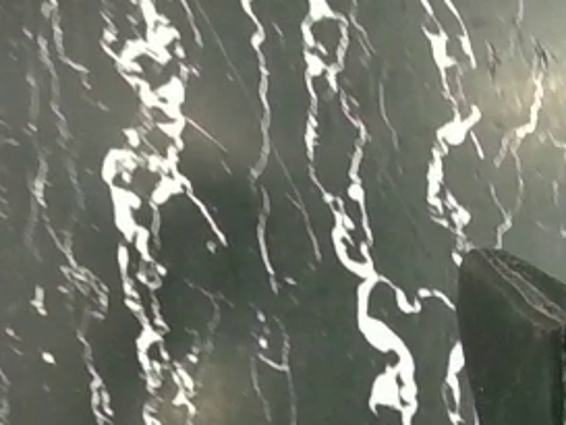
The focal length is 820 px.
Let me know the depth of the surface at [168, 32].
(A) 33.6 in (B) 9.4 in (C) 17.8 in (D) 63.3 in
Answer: C
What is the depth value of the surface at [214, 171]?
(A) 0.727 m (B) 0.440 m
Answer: B
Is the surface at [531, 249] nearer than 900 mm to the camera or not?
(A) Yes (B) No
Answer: A
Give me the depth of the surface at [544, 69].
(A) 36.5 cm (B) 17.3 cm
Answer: A
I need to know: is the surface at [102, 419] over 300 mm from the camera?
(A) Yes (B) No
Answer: A
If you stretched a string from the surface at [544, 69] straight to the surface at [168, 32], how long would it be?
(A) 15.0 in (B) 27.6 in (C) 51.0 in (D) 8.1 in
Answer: D
